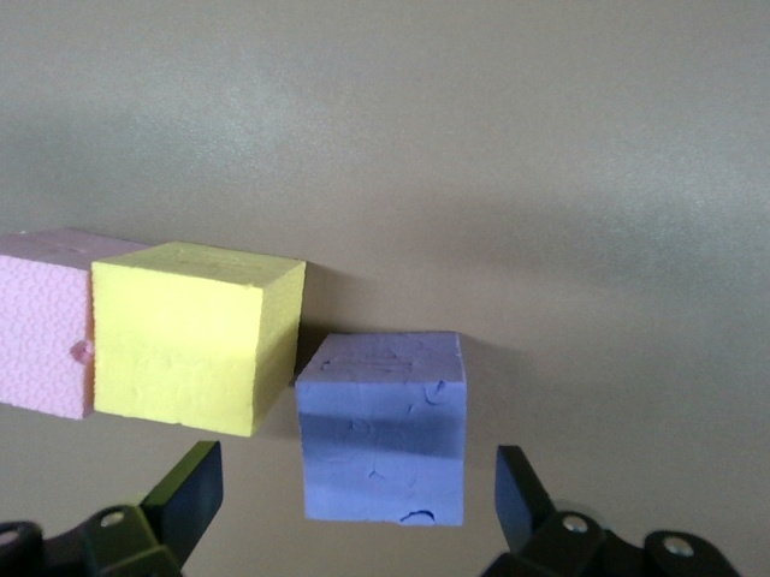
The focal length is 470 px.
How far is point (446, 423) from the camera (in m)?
0.170
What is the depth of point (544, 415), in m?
0.228
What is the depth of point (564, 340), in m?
0.218
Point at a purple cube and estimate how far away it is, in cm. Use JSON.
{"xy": [383, 426], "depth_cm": 17.2}
